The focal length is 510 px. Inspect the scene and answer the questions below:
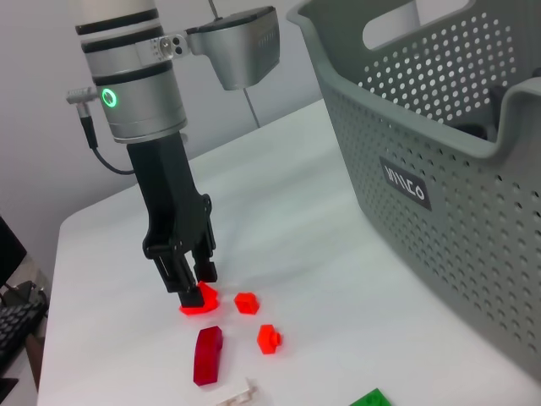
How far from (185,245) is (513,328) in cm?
23.4

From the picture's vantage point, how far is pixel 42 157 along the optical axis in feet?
2.34

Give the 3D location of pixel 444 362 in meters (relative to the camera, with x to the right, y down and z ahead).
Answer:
(0.106, 0.099, 0.326)

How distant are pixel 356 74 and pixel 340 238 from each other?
5.81 inches

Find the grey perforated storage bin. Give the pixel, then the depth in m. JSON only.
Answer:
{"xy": [439, 144], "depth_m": 0.243}

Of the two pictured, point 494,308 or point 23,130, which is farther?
point 23,130

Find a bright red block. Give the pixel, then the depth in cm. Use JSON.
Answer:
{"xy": [208, 299], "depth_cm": 44.1}

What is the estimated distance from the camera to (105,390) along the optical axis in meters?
0.41

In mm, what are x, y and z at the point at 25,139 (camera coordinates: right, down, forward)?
(-336, -88, 696)

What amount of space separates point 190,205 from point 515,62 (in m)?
0.34

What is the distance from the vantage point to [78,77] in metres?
0.68

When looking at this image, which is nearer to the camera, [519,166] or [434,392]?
[519,166]

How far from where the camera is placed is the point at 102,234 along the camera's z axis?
642 millimetres

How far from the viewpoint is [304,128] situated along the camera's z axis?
0.70 meters

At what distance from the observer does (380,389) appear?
326mm

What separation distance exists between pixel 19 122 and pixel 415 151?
22.92 inches

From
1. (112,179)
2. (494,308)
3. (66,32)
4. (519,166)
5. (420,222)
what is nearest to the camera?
(519,166)

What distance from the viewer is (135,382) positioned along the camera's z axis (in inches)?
15.98

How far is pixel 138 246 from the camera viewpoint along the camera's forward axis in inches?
23.07
